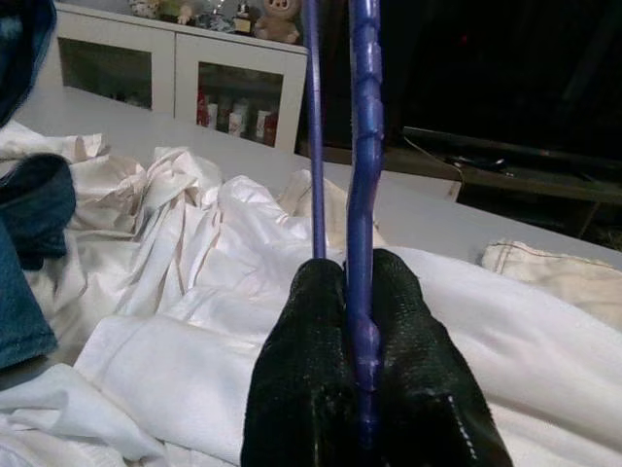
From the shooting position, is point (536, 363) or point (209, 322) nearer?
point (536, 363)

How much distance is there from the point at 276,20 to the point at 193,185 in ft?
3.689

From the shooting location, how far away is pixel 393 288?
2.95 inches

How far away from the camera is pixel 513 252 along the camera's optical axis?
0.444 metres

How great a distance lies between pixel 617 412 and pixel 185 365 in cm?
17.1

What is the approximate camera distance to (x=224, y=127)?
1266 millimetres

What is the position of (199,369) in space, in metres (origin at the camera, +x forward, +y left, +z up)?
(0.173, 0.048, -0.061)

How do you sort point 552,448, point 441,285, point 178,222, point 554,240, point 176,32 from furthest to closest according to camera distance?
point 176,32, point 554,240, point 178,222, point 441,285, point 552,448

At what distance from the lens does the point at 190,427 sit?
150 mm

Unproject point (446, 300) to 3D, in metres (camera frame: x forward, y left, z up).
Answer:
(0.185, -0.065, -0.033)

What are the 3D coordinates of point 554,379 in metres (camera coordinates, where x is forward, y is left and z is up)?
(0.151, -0.095, -0.058)

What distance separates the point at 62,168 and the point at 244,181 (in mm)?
199

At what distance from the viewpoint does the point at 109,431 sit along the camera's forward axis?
15.5cm

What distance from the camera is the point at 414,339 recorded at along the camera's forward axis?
0.064 m

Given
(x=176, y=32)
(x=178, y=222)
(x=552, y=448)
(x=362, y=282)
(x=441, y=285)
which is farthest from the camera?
(x=176, y=32)

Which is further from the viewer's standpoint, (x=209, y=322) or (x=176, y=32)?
(x=176, y=32)

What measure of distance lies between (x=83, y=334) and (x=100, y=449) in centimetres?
10.6

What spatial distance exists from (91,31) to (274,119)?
1.798ft

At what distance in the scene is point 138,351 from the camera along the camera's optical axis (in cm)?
18.4

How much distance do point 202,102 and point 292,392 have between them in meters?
1.256

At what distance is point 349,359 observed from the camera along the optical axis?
0.062 meters

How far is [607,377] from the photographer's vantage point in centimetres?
15.0

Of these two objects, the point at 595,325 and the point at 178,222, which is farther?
the point at 178,222
